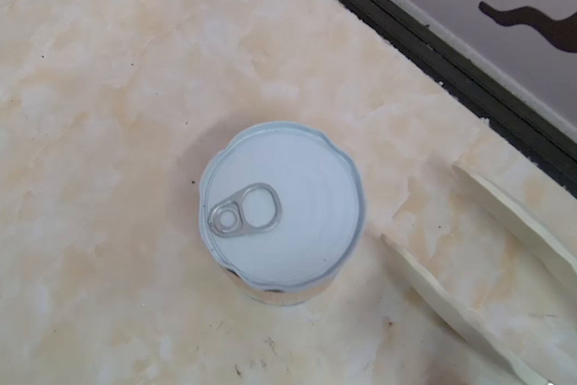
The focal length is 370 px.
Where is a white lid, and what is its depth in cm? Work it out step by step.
Location: (280, 155)
Edge pixels: (214, 158), (349, 254)
Span in the image = √((349 − 214)² + (254 − 158)²) = 166 px
Real span ≈ 7.3 cm
Depth = focal length × real span ÷ span in the image = 370 × 7.3 ÷ 166 = 16.3 cm
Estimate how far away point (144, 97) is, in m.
0.263
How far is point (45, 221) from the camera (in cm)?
24.4
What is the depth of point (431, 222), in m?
0.214
